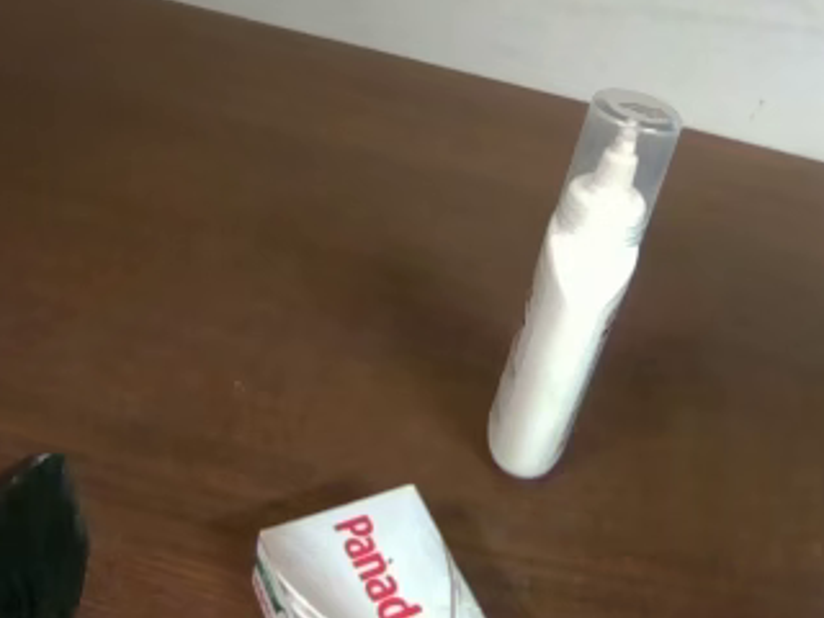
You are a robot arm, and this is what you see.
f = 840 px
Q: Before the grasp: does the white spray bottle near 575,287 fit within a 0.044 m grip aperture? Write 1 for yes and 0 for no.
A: 1
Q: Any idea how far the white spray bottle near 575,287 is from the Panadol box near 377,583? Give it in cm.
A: distance from the white spray bottle near 575,287 to the Panadol box near 377,583 is roughly 10.3 cm
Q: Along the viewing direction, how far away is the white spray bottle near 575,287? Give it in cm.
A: The estimated depth of the white spray bottle near 575,287 from the camera is 26.5 cm.
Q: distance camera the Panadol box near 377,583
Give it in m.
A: Relative to the camera, the Panadol box near 377,583 sits at a depth of 0.231 m.
